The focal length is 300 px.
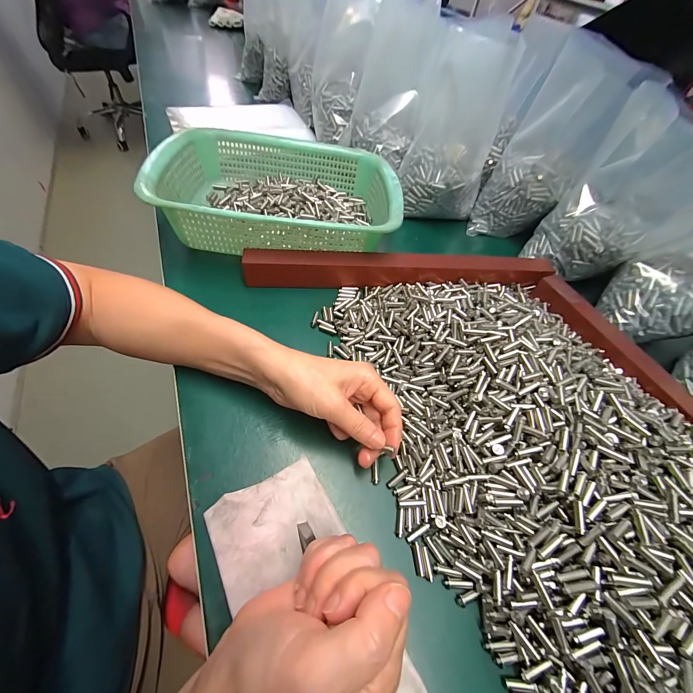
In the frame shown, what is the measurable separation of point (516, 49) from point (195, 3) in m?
1.451

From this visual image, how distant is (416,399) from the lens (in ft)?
0.958

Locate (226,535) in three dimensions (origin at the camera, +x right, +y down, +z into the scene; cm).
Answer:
(-8.7, 13.6, 21.7)

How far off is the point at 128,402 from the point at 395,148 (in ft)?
1.961

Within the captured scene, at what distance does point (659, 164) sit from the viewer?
340 mm

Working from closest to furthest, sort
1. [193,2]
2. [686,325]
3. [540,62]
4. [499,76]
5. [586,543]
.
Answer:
1. [586,543]
2. [686,325]
3. [499,76]
4. [540,62]
5. [193,2]

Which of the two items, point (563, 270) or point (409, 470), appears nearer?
point (409, 470)

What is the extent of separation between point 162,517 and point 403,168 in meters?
0.611

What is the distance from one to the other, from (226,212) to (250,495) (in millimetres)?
267

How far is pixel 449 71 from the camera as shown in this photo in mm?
385

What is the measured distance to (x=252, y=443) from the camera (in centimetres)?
25.9

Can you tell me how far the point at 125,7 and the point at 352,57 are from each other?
2.034 m

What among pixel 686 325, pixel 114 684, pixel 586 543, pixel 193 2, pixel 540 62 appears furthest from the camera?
pixel 193 2

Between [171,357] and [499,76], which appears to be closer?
[171,357]

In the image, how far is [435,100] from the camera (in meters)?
0.429

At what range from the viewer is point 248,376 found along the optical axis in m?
0.254

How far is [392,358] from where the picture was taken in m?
0.324

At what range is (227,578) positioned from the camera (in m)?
0.202

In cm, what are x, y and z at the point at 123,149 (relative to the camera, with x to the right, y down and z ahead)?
(-153.8, -135.5, 206.4)

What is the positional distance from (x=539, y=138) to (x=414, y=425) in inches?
16.13

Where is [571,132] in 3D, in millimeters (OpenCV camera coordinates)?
(275, -262, 365)

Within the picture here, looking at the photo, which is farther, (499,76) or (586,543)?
(499,76)

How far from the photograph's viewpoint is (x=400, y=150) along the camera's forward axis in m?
0.489
